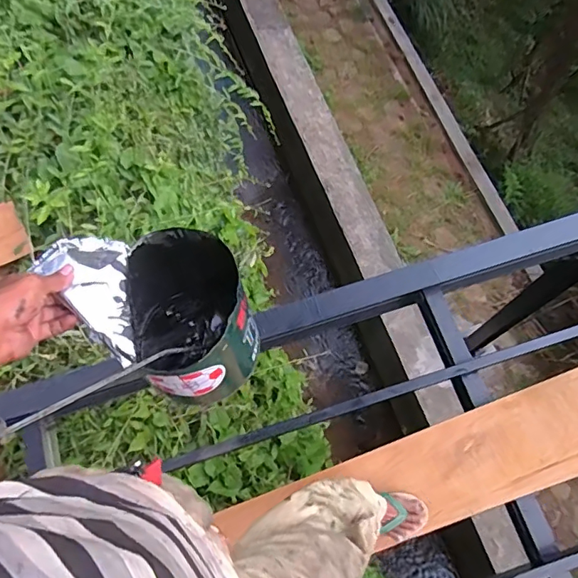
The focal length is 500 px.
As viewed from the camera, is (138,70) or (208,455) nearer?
(208,455)

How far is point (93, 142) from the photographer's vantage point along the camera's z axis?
175.5 centimetres

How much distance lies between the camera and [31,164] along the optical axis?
1759mm

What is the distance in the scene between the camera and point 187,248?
2.360ft

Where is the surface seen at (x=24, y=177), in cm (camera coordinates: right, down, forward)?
(-94.1, -39.6, 179.2)

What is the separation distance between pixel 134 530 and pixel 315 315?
108.4 centimetres

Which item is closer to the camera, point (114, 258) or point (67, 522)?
point (67, 522)

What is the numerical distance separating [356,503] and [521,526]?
562 millimetres

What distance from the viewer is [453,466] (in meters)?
1.272

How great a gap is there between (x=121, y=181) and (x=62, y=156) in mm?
211

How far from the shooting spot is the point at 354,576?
75.9 cm

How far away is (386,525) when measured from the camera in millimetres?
1191

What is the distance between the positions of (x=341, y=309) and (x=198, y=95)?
1593 millimetres

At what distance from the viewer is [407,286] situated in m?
1.471

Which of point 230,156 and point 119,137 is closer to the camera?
point 119,137

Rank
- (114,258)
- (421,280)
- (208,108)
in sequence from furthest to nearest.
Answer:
(208,108) > (421,280) > (114,258)

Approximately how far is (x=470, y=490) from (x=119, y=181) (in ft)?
5.032

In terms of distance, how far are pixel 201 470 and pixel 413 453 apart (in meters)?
0.678

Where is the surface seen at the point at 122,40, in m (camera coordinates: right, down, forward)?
(-0.698, -1.042, 2.114)

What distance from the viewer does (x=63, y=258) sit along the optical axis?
61.1 centimetres

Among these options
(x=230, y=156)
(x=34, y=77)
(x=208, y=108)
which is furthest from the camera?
(x=230, y=156)

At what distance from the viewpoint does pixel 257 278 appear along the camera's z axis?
213.0 centimetres

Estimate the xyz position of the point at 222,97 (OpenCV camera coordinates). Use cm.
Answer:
(-34.0, -97.5, 256.9)
